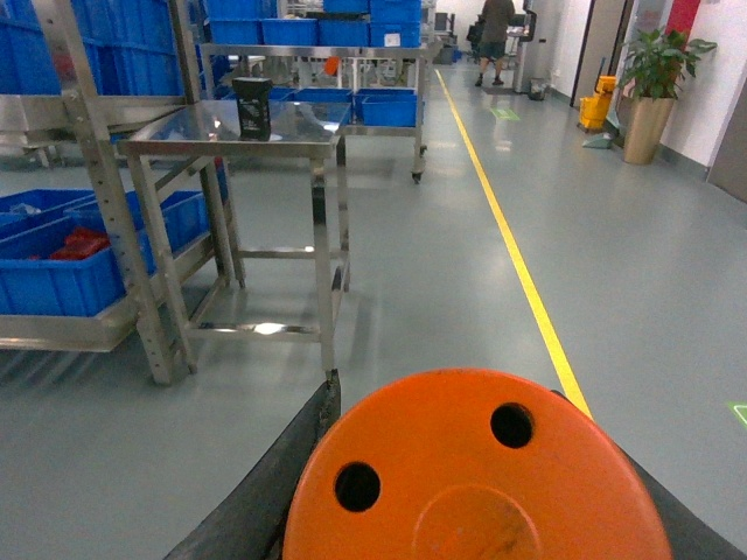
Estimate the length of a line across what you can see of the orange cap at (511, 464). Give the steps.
Actual size ≈ 4.9 cm
Edges: (307, 464), (630, 464)
Apparent size = 630 − 307 = 323 px
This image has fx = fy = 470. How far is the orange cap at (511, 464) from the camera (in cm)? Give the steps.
Depth = focal length × actual size ÷ apparent size = 470 × 4.9 ÷ 323 = 7.1 cm
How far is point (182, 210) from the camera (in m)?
1.808
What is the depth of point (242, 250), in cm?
200.3
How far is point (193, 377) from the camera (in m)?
1.586
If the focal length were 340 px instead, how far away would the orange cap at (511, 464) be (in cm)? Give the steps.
Depth = focal length × actual size ÷ apparent size = 340 × 4.9 ÷ 323 = 5.2 cm
